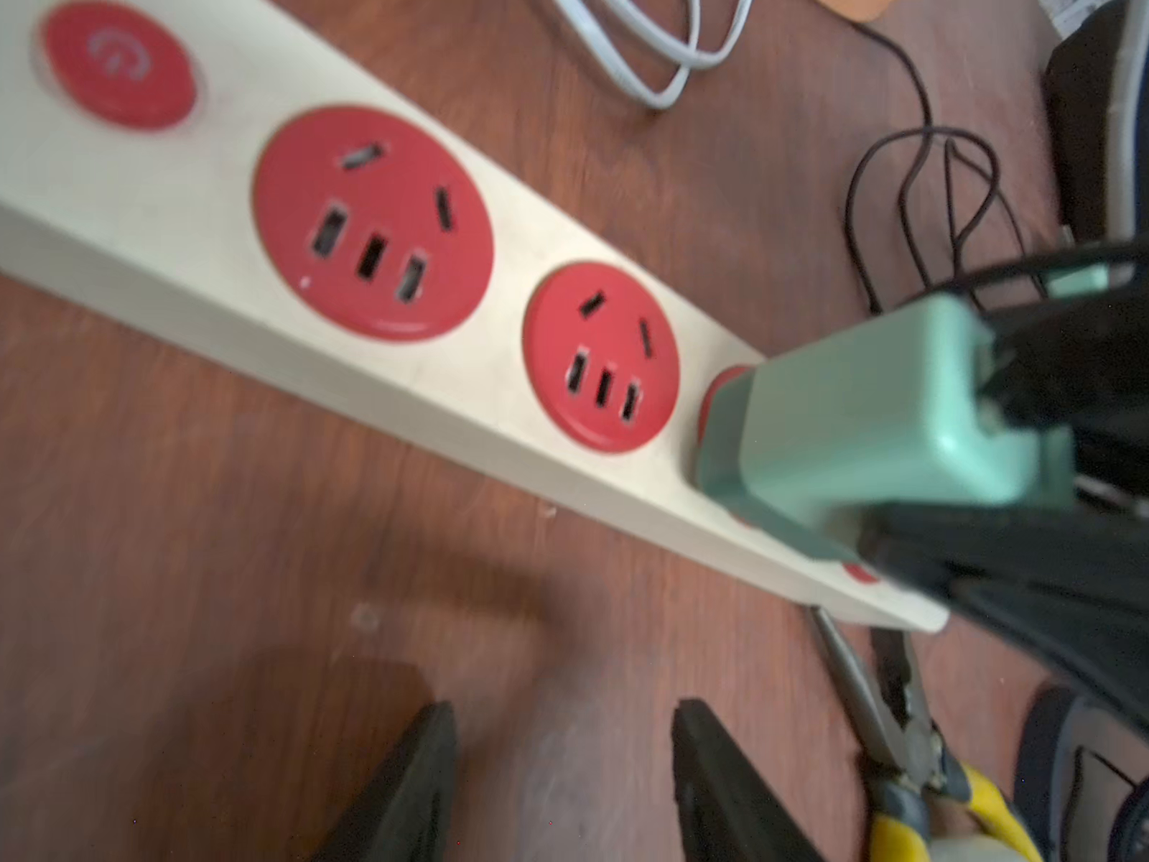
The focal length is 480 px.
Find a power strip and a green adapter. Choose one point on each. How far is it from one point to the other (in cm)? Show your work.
Power strip: at (111, 213), depth ≈ 6.9 cm
Green adapter: at (858, 423), depth ≈ 8.3 cm
Difference in the image plane ≈ 11.8 cm
Depth difference = 8.3 − 6.9 = 1.4 cm
Straight-line distance = √(difference in the image plane² + depth difference²) = √(11.8² + 1.4²) = 11.9 cm
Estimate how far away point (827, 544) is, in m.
0.107
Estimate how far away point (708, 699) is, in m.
0.125
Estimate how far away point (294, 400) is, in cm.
8.7
